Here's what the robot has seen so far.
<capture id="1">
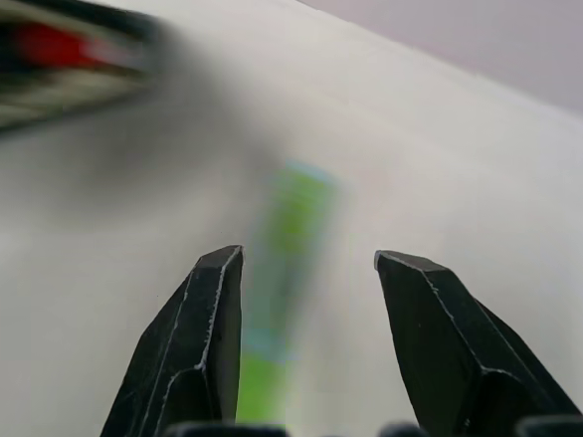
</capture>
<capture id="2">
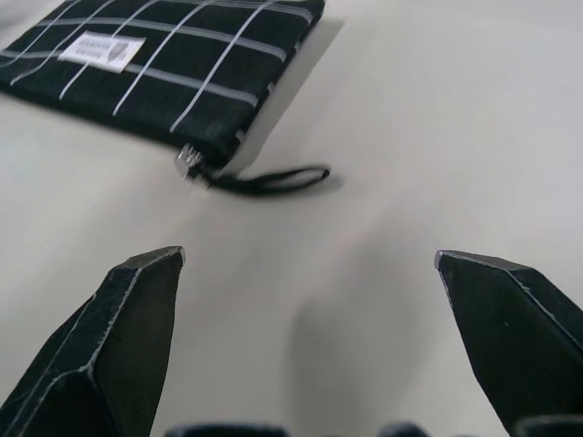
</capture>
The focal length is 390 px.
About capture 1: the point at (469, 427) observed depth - 63 mm
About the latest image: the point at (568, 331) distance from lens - 63 mm
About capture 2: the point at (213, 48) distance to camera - 219 mm
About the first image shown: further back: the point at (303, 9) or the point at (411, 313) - the point at (303, 9)
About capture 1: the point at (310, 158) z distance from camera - 184 mm
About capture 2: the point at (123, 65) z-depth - 226 mm
